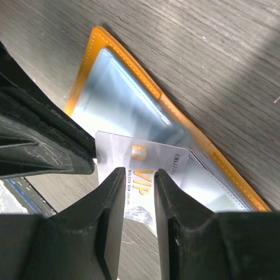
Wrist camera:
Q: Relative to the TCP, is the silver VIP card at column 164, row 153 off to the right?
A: yes
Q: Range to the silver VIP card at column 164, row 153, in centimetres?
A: about 14.8 centimeters
